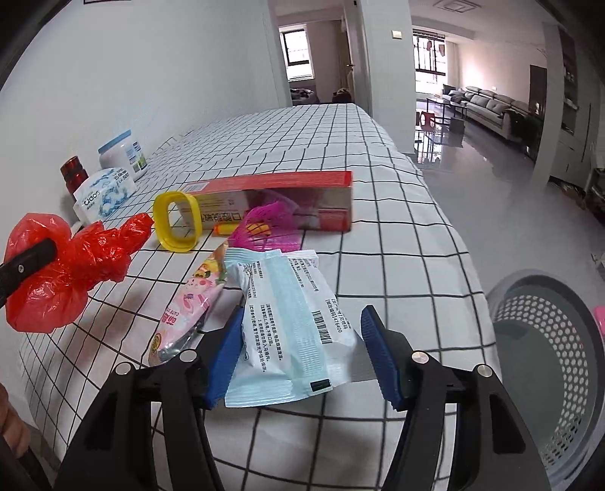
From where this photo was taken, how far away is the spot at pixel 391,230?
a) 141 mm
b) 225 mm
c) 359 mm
b
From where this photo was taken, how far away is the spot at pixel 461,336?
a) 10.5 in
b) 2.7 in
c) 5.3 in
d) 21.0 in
c
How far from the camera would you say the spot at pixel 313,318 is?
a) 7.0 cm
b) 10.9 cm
b
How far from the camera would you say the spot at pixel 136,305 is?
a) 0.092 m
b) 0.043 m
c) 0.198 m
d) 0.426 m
c
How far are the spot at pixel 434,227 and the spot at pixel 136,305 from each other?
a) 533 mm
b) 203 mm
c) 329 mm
c
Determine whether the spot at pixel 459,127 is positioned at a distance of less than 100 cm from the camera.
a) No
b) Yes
a
